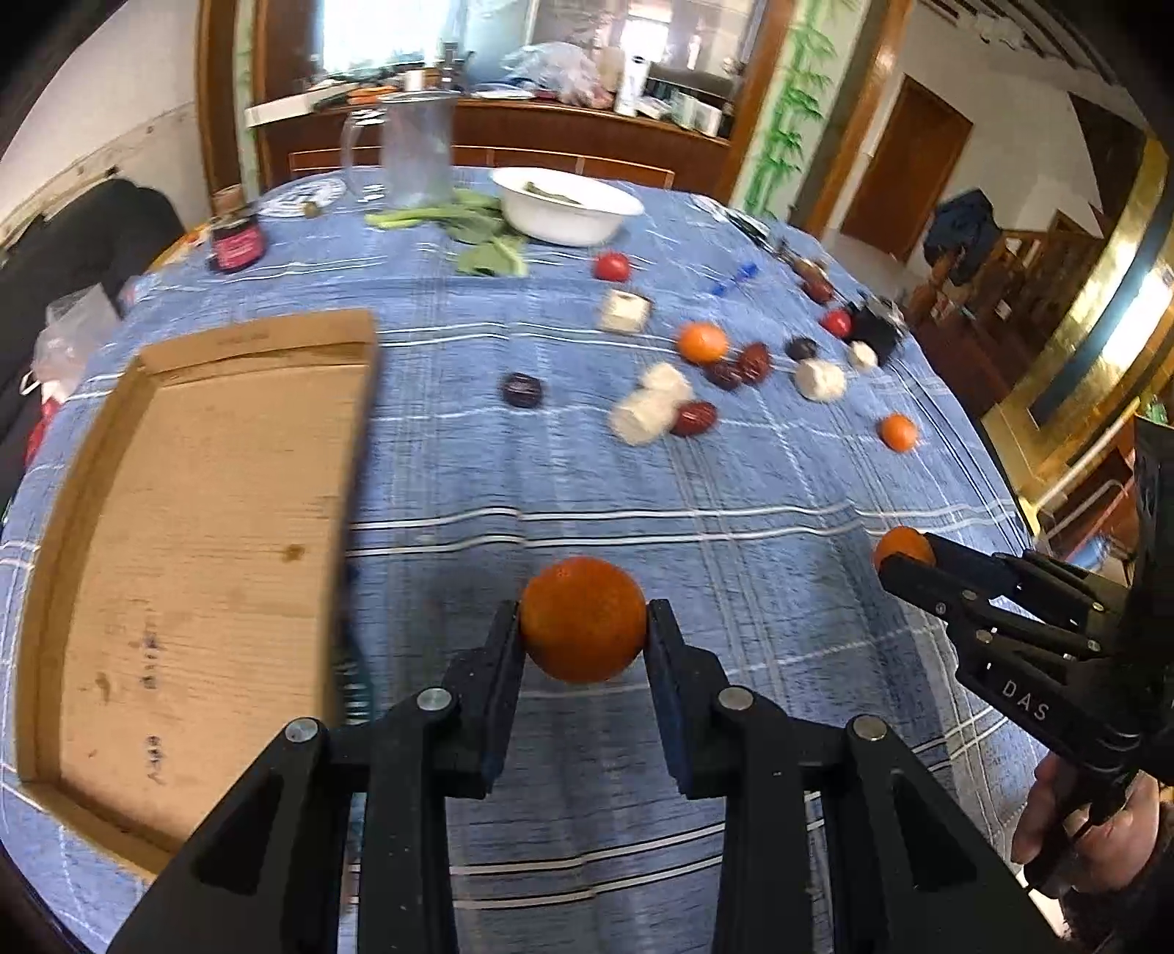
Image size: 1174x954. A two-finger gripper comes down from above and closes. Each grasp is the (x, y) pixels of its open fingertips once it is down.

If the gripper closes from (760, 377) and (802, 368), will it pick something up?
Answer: No

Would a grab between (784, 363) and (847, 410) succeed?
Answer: Yes

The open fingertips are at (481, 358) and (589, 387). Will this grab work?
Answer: No

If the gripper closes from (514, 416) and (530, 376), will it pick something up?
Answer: Yes

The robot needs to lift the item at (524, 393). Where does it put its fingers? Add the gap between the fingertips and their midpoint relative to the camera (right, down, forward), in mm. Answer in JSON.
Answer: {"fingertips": [[487, 398], [556, 390]], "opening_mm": 42, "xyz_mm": [-37, -59, 258]}

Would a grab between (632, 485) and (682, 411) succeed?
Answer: No

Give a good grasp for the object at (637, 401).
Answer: [[619, 373], [654, 459]]

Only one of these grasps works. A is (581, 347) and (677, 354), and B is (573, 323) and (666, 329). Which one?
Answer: B

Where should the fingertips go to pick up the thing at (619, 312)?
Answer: [[594, 302], [649, 347]]

